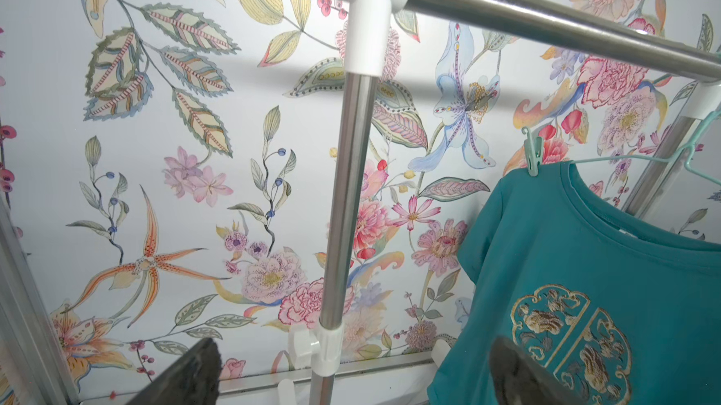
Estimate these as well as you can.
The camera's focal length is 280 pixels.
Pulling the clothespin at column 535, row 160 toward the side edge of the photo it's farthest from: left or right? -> left
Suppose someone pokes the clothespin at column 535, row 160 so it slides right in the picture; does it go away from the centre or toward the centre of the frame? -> away from the centre
